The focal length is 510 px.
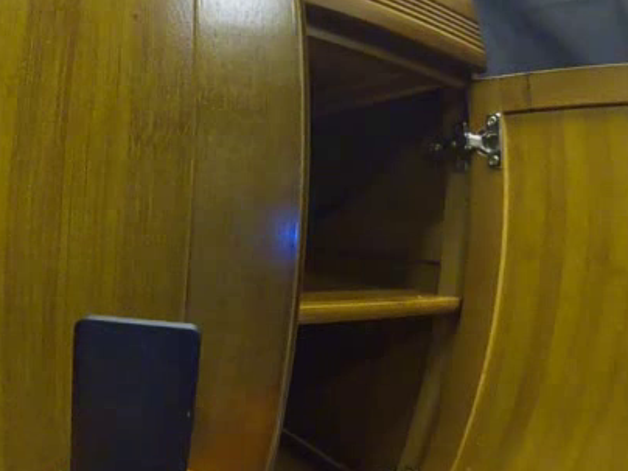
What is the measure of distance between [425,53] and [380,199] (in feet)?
0.648

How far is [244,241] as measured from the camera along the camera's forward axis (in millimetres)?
144

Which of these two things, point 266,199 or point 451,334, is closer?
point 266,199

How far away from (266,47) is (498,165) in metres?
0.335

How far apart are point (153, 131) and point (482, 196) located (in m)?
0.358

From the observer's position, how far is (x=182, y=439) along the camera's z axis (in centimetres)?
10.2

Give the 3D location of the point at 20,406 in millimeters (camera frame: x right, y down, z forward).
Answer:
(-96, 69, 139)

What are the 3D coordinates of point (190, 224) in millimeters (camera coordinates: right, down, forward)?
(-37, -4, 147)

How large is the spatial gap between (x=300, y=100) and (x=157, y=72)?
0.154ft

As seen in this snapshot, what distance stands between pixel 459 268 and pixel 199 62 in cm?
36.6

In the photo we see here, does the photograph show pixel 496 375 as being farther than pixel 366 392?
No

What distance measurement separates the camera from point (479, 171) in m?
0.441

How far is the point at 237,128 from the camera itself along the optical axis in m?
0.144

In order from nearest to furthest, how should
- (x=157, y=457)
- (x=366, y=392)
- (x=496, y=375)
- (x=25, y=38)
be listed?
(x=157, y=457)
(x=25, y=38)
(x=496, y=375)
(x=366, y=392)

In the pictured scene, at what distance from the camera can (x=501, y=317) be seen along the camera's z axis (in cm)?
42.1

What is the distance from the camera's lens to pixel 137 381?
101 mm

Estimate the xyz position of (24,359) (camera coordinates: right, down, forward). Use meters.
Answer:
(-0.093, 0.048, 0.139)

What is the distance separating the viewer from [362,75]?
17.61 inches

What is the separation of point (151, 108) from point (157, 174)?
2.5cm

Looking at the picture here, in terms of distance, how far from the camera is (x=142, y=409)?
10.1 centimetres

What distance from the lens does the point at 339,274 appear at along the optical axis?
56.8 cm

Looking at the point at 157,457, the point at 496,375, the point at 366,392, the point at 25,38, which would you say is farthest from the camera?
the point at 366,392
